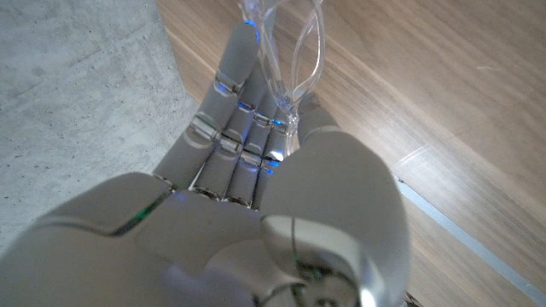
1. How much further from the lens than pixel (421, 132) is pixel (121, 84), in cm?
about 19.3 centimeters
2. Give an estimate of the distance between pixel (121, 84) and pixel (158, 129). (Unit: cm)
about 17.9 centimeters
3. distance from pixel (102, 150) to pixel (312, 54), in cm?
about 49.6 centimeters
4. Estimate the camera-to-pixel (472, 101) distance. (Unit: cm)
about 13.8 centimeters
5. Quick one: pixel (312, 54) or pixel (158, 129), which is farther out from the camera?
pixel (158, 129)
